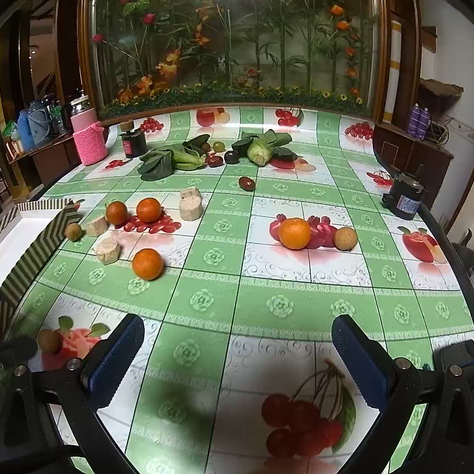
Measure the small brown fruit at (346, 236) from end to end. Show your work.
Physical size ≈ 2.6 cm
Endpoints: (346, 226), (346, 251)
Size in the image = 251 - 226 = 25 px
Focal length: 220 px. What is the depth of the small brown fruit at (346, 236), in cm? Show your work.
Depth = focal length · physical size / size in the image = 220 · 2.6 / 25 = 22.9 cm
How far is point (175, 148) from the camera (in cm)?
39.2
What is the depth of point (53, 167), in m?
1.12
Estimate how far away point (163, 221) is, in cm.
27.0
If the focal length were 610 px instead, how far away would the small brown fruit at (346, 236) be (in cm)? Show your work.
Depth = focal length · physical size / size in the image = 610 · 2.6 / 25 = 63.4 cm
